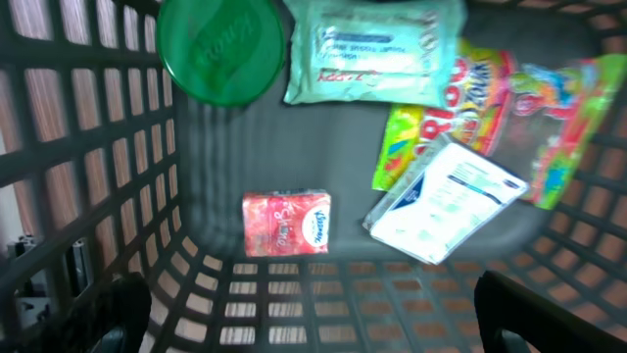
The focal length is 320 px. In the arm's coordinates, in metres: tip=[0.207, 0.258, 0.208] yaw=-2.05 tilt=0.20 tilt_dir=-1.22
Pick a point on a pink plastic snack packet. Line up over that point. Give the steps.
Pink plastic snack packet: at (286, 215)
Going straight down, the gripper lands at: (284, 149)
Gap right in the image ≈ 0.000 m
Gap up in the image ≈ -0.053 m
Image right, in the arm's axes = (cos(yaw), sin(yaw)) = (cos(-2.05), sin(-2.05)) = (-0.461, -0.887)
Image up, in the arm's axes = (-sin(yaw), cos(yaw)) = (0.887, -0.461)
Move = gap right × image right + gap up × image up = 0.000 × (-0.461, -0.887) + (-0.053) × (0.887, -0.461) = (-0.047, 0.024) m
Target = tip + move = (0.207, 0.258) + (-0.047, 0.024) = (0.160, 0.282) m
Length of the move = √((-0.047)² + 0.024²) = 0.053 m
Lined up already (within 0.02 m)? 0.053 ≥ 0.02, so no
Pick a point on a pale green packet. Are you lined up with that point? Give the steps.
Pale green packet: at (375, 48)
Going straight down, the gripper lands at: (284, 149)
Gap right in the image ≈ 0.065 m
Gap up in the image ≈ 0.080 m
Image right, in the arm's axes = (cos(yaw), sin(yaw)) = (cos(-2.05), sin(-2.05)) = (-0.461, -0.887)
Image up, in the arm's axes = (-sin(yaw), cos(yaw)) = (0.887, -0.461)
Move = gap right × image right + gap up × image up = 0.065 × (-0.461, -0.887) + 0.080 × (0.887, -0.461) = (0.041, -0.095) m
Target = tip + move = (0.207, 0.258) + (0.041, -0.095) = (0.248, 0.163) m
Length of the move = √(0.041² + (-0.095)²) = 0.103 m
Lined up (within 0.02 m)? 0.103 ≥ 0.02, so no
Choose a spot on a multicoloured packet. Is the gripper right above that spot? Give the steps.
Multicoloured packet: at (475, 92)
Going straight down, the gripper lands at: (284, 149)
Gap right in the image ≈ 0.147 m
Gap up in the image ≈ 0.051 m
Image right, in the arm's axes = (cos(yaw), sin(yaw)) = (cos(-2.05), sin(-2.05)) = (-0.461, -0.887)
Image up, in the arm's axes = (-sin(yaw), cos(yaw)) = (0.887, -0.461)
Move = gap right × image right + gap up × image up = 0.147 × (-0.461, -0.887) + 0.051 × (0.887, -0.461) = (-0.023, -0.154) m
Target = tip + move = (0.207, 0.258) + (-0.023, -0.154) = (0.184, 0.104) m
Length of the move = √((-0.023)² + (-0.154)²) = 0.156 m
Lined up (within 0.02 m)? 0.156 ≥ 0.02, so no
